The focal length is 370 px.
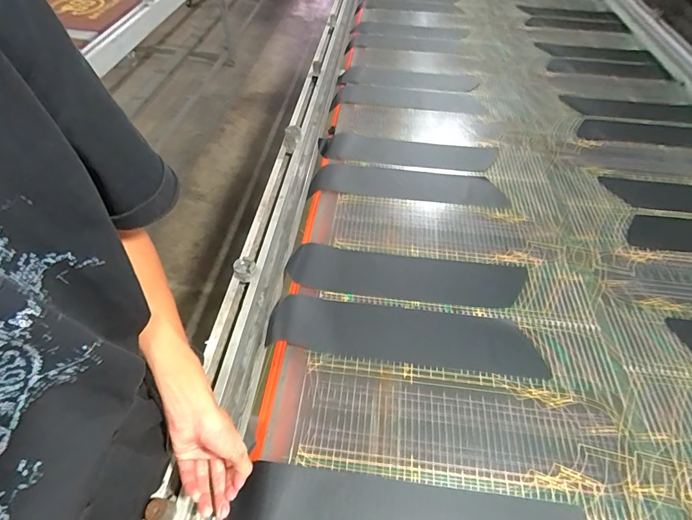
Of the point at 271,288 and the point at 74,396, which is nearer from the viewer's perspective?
the point at 74,396

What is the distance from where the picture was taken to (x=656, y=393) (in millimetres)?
599

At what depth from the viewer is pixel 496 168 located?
94.8 cm

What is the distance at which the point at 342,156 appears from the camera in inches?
37.49

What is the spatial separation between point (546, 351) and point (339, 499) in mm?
415

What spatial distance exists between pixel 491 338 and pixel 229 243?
1400 mm

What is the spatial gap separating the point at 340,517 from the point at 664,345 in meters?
0.63

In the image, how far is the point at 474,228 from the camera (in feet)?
2.68

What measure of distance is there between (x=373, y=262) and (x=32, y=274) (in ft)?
1.85

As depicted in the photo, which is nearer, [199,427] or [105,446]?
[105,446]

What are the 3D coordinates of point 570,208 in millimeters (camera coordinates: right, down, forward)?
(535, -123, 884)

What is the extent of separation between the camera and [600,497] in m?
0.50

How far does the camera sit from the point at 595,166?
0.98 meters

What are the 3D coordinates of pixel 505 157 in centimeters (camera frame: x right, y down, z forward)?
(42.3, -27.0, 98.0)

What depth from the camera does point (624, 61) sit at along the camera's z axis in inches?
59.17

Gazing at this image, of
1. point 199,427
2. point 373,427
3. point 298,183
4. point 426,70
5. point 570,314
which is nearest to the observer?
point 199,427

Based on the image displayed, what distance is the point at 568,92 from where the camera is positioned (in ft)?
4.36

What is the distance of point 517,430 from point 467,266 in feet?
1.02

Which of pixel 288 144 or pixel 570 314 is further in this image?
pixel 288 144

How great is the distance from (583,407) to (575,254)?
1.093 ft

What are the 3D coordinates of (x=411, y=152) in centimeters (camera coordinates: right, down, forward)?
(17.4, -28.6, 98.9)

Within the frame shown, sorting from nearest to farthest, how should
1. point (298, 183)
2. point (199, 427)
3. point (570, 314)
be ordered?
point (199, 427), point (570, 314), point (298, 183)

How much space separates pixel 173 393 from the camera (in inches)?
16.50
